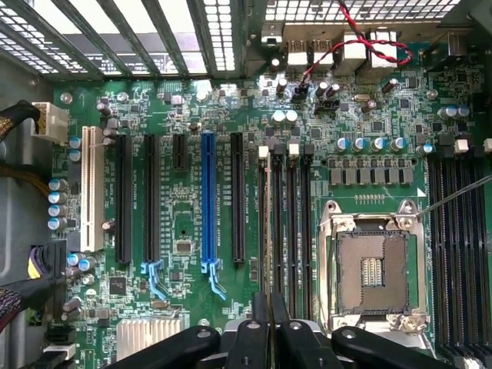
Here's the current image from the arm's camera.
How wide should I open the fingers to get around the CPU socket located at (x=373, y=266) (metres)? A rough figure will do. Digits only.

0.08

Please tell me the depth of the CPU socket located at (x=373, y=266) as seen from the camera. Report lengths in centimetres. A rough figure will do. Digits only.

22

